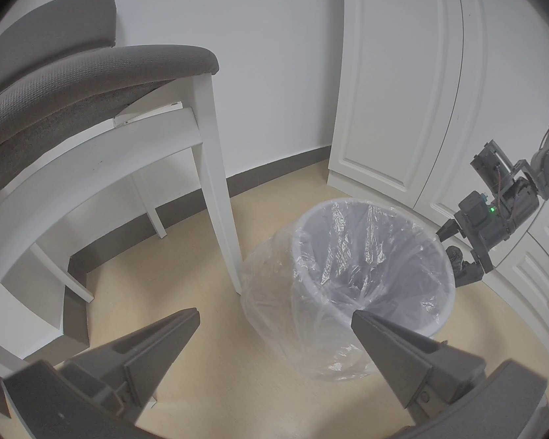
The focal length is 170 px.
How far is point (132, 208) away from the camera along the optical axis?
1.481 ft

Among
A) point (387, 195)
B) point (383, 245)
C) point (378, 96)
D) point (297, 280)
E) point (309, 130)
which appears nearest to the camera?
point (297, 280)

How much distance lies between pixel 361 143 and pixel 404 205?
284 mm

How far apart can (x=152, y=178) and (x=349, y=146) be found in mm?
726

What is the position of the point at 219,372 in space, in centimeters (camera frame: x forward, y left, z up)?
(24.9, 10.8, -29.8)

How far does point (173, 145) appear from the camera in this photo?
0.138 metres

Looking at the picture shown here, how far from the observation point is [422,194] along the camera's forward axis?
1.565 ft

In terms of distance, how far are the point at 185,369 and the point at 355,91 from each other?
93.1 cm

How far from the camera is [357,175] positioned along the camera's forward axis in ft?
2.145

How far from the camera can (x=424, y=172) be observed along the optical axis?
44.1 cm

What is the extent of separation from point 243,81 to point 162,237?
2.036ft

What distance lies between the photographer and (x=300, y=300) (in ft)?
0.523

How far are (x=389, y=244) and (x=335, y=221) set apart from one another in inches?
4.19

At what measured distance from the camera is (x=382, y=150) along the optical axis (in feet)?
1.734

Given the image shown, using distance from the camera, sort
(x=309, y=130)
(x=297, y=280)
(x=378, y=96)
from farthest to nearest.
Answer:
1. (x=309, y=130)
2. (x=378, y=96)
3. (x=297, y=280)

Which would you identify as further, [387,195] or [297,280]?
[387,195]

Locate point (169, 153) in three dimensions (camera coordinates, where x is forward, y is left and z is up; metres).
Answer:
(0.137, 0.097, 0.062)

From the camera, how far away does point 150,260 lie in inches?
18.00

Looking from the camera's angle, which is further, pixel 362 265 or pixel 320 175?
pixel 320 175

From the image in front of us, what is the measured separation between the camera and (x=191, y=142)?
153mm

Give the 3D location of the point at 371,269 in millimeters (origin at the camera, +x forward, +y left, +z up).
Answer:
(268, -173, -87)

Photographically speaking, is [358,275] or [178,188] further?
[178,188]

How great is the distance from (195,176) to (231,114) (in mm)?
256
